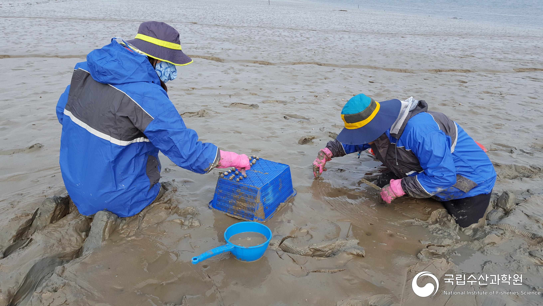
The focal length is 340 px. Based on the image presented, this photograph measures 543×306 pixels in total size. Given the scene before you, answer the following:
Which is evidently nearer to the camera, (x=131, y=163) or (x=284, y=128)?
(x=131, y=163)

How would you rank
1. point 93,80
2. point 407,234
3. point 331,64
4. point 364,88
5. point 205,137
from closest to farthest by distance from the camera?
1. point 93,80
2. point 407,234
3. point 205,137
4. point 364,88
5. point 331,64

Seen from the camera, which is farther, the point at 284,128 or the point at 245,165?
the point at 284,128

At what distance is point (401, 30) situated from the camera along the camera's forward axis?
1783cm

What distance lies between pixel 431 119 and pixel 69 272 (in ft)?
10.6

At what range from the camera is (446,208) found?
3.52 metres

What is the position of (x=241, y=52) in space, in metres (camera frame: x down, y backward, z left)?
(-3.14, -10.57, 0.95)

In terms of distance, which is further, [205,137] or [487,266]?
[205,137]

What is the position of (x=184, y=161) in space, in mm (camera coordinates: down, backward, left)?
(69, -2752, 711)

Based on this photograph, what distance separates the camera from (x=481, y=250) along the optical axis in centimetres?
299

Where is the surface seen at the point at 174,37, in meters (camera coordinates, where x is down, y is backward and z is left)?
(-0.96, -2.80, 0.81)

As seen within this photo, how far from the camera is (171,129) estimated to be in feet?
8.66

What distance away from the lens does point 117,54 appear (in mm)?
2576

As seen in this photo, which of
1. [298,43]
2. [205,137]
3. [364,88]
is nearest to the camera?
[205,137]

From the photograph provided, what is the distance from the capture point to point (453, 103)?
690 cm

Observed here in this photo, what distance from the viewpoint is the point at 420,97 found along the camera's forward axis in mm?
7227

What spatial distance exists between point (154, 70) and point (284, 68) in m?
6.60

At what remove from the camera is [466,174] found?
327cm

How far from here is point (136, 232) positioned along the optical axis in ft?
9.65

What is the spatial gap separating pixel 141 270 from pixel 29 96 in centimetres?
513

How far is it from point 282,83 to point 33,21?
13129 millimetres

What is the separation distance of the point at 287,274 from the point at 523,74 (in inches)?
420

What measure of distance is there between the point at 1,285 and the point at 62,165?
38.5 inches
